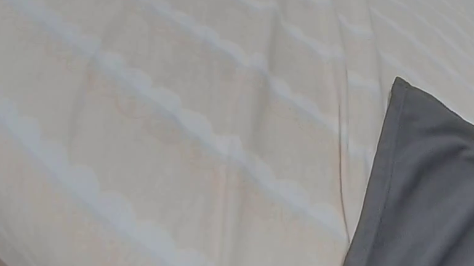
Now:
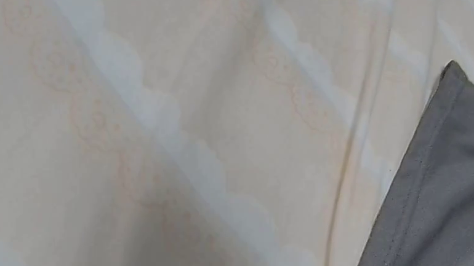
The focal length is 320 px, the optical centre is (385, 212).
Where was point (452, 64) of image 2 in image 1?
[397, 79]
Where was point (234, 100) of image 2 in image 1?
[266, 132]
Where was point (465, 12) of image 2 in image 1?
[401, 41]
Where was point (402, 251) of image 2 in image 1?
[390, 196]
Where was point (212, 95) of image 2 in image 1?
[254, 131]
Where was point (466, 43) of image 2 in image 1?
[406, 62]
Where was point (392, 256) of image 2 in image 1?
[384, 199]
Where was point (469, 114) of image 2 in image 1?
[417, 107]
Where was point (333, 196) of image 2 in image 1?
[338, 173]
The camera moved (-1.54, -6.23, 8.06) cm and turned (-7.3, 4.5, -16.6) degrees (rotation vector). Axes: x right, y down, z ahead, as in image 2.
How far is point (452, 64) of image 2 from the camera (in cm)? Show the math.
Match in image 1: (397, 79)
Lens distortion: too large to triangulate
Depth ≈ 21.0 cm
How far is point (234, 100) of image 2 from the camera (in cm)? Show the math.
Match in image 1: (266, 132)
Lens distortion: too large to triangulate
Depth ≈ 12.0 cm
